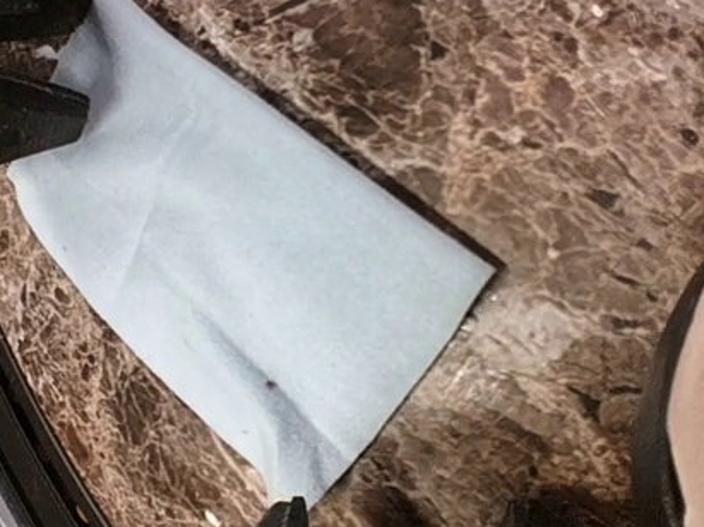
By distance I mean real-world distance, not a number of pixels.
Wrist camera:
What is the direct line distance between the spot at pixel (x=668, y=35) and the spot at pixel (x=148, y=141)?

about 11.4 cm

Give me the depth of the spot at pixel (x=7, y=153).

about 13.1 cm

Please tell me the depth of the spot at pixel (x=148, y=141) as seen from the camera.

about 13.4 cm

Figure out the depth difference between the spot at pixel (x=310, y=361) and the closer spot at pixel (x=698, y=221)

about 3.5 cm

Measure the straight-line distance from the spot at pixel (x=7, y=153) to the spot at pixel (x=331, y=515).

about 11.6 cm

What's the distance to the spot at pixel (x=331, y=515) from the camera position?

about 11.5 cm

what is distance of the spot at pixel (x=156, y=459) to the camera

about 14.0 cm

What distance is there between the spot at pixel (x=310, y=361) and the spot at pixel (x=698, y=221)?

about 7.5 cm

